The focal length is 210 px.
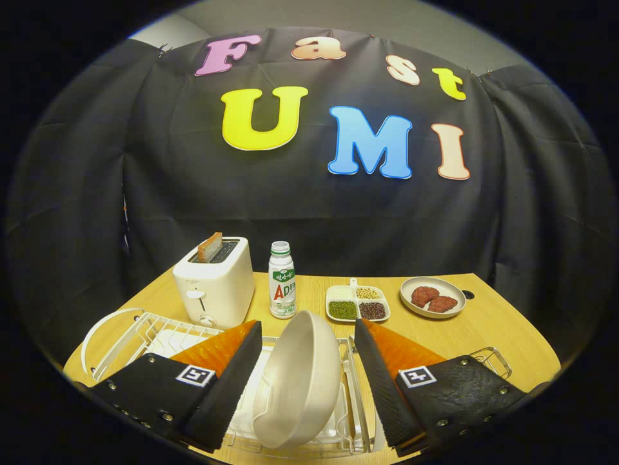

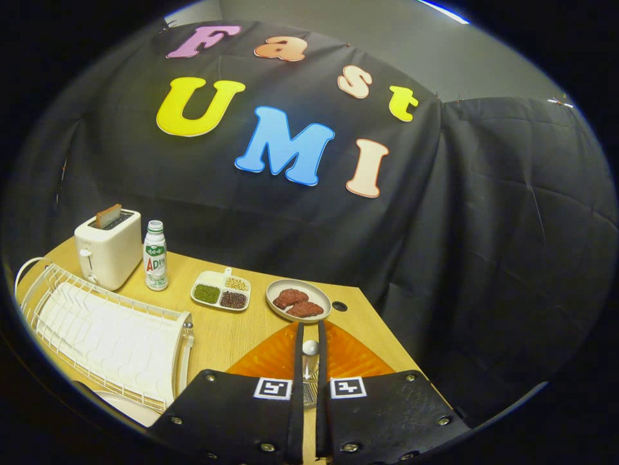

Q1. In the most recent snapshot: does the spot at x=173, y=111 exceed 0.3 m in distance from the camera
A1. yes

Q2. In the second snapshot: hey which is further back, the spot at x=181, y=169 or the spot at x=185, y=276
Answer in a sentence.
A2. Comparing the spot at x=185, y=276 and the spot at x=181, y=169, the more distant object is the spot at x=181, y=169.

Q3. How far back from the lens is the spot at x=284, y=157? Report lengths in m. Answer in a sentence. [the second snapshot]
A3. The camera sees the spot at x=284, y=157 at a depth of 0.776 m.

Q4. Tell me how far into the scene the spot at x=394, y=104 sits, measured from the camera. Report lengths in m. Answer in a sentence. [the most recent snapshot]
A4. The camera is separated from the spot at x=394, y=104 by 0.843 m.

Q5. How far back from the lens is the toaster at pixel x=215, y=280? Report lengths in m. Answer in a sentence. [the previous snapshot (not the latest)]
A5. The toaster at pixel x=215, y=280 lies at roughly 0.325 m from the camera.

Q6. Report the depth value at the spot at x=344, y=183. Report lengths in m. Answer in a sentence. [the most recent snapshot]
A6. Looking through the camera, the spot at x=344, y=183 is about 0.891 m away.

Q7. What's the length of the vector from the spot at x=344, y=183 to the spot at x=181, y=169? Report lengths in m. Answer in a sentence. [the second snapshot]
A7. A string stretched from the spot at x=344, y=183 to the spot at x=181, y=169 would measure 0.671 m.

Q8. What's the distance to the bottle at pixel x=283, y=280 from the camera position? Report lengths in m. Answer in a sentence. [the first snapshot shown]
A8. Along the camera's viewing axis, the bottle at pixel x=283, y=280 is 0.394 m out.

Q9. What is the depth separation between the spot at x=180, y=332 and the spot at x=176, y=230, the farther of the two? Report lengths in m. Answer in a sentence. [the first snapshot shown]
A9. The extra depth of the spot at x=176, y=230 over the spot at x=180, y=332 is 0.360 m.

